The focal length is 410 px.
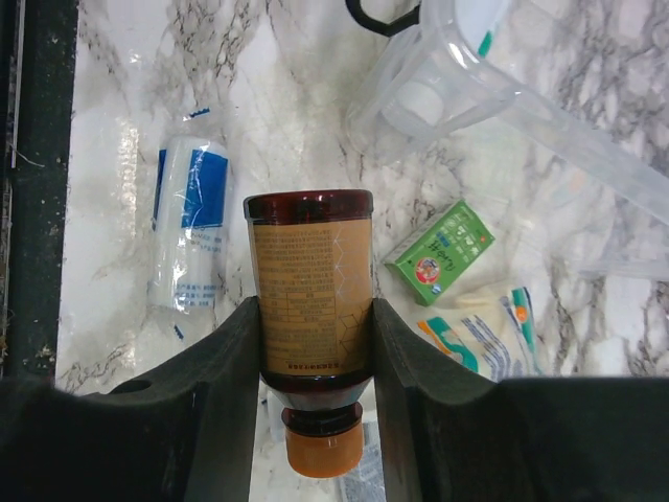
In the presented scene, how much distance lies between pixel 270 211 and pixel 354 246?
0.029m

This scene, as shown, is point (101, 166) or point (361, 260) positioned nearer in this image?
point (361, 260)

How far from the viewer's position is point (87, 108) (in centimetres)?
21.0

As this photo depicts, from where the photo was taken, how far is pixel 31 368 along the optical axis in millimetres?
208

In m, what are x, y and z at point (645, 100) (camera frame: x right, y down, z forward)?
(0.223, -0.110, 0.293)

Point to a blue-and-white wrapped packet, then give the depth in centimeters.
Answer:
(188, 225), 19.2 centimeters

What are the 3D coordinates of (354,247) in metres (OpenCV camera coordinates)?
(0.006, -0.002, 0.130)

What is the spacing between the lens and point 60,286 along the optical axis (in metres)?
0.210

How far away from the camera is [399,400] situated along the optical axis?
7.0 centimetres

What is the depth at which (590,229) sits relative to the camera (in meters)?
0.282

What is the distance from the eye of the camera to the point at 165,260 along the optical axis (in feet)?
0.629

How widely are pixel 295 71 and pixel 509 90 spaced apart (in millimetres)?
140

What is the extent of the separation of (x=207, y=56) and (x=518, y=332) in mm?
232

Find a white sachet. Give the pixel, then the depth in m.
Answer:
(486, 335), 0.221 m

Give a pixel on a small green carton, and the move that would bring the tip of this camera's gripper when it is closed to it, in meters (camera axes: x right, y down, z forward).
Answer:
[439, 251], offset (0.064, -0.021, 0.084)

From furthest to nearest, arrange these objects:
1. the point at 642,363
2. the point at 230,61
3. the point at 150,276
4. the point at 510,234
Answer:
the point at 642,363
the point at 510,234
the point at 230,61
the point at 150,276

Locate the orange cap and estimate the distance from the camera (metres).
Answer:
[322, 455], 0.137 metres

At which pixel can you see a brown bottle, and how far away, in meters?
[314, 251], 0.126 meters

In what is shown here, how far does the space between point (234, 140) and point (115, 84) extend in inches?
2.62

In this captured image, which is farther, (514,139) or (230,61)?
(514,139)

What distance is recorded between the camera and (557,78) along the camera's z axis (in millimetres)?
276

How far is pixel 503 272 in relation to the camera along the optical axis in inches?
10.46
